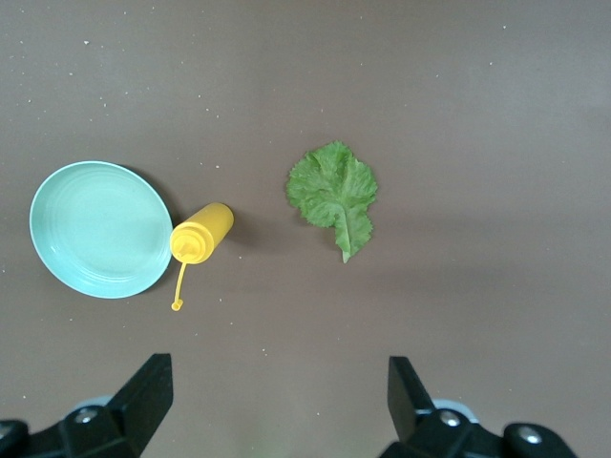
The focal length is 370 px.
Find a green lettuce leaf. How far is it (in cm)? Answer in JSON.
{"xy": [334, 190], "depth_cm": 51.9}
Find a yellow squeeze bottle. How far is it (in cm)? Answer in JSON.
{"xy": [202, 233], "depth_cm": 39.3}
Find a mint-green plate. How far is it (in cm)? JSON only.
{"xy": [98, 229], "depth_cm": 53.0}
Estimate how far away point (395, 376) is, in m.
0.134
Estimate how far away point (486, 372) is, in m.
0.606
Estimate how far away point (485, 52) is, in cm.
48.5
